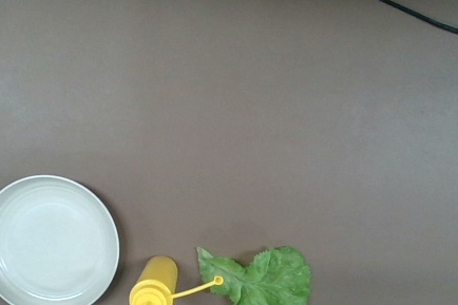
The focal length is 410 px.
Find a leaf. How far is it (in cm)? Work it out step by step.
Position in the image: (268, 291)
Opposite edges: (212, 288), (310, 287)
Span in the image = sqrt((310 - 212)^2 + (288 - 287)^2) = 98 px
Real span: about 13.8 cm
Depth = focal length * real span / span in the image = 410 * 13.8 / 98 = 57.7 cm
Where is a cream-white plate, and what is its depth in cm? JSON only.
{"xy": [48, 244], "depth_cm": 57.8}
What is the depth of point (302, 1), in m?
0.536
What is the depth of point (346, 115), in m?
0.551
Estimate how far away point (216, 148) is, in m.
0.561
